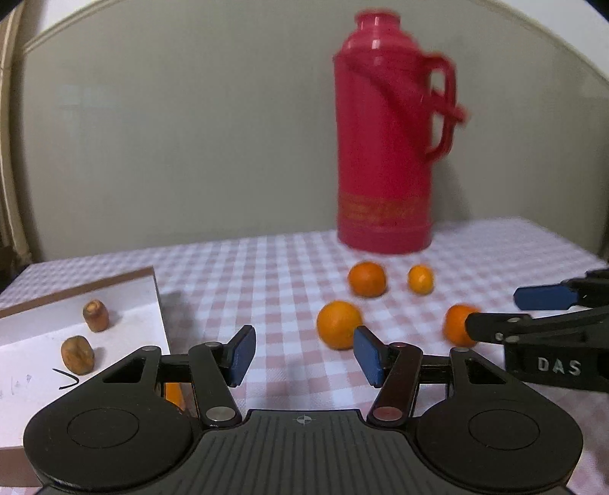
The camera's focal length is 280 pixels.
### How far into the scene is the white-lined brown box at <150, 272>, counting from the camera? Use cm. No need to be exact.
about 28 cm

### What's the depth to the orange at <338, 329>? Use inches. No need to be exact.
about 8 in

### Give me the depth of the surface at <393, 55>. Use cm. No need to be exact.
about 28 cm

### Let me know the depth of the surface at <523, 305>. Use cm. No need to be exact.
about 17 cm

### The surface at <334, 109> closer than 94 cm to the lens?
yes

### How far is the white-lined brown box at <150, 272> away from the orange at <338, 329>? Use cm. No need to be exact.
about 21 cm

